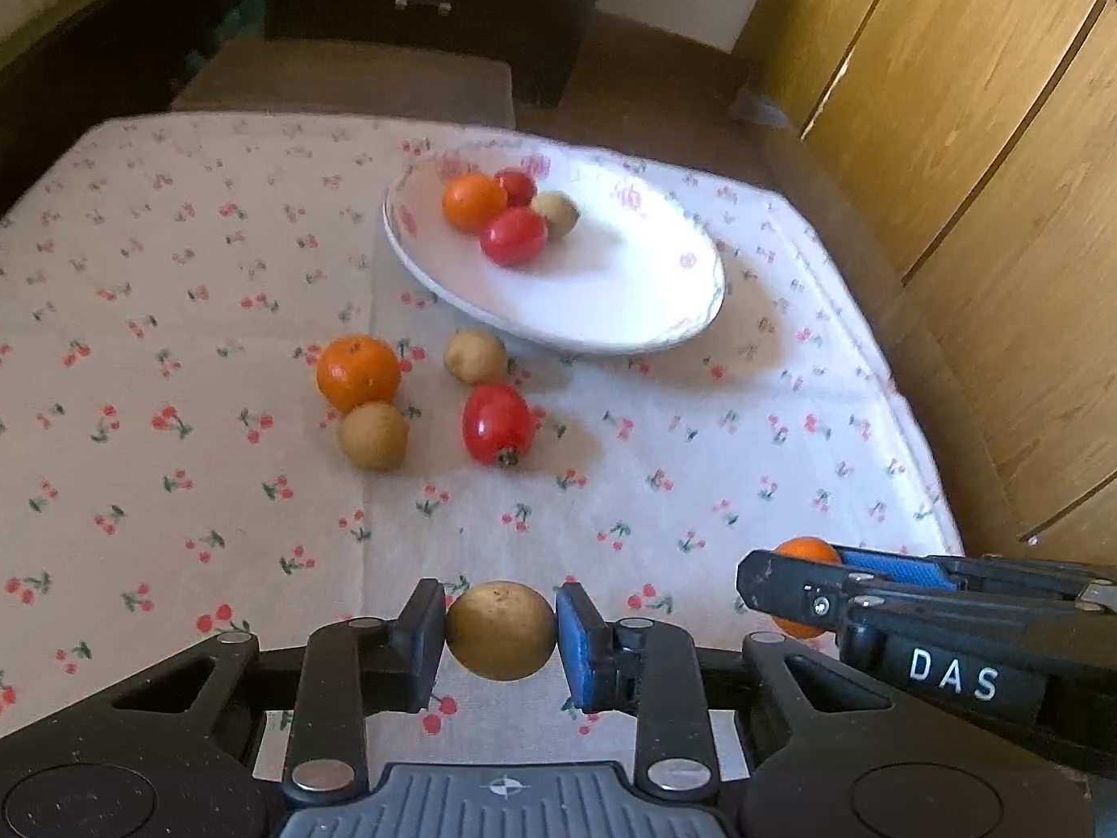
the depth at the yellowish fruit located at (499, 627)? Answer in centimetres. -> Looks like 14.0 centimetres.
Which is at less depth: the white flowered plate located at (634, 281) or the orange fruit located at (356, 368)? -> Closer: the orange fruit
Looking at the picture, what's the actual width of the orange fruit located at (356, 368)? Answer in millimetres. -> Maybe 33 millimetres.
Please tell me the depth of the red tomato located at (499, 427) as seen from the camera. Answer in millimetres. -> 235 millimetres.
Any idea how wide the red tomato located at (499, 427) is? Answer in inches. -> Approximately 1.1 inches.
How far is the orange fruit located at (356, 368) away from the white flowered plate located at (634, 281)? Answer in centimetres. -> Straight line: 17.9 centimetres.
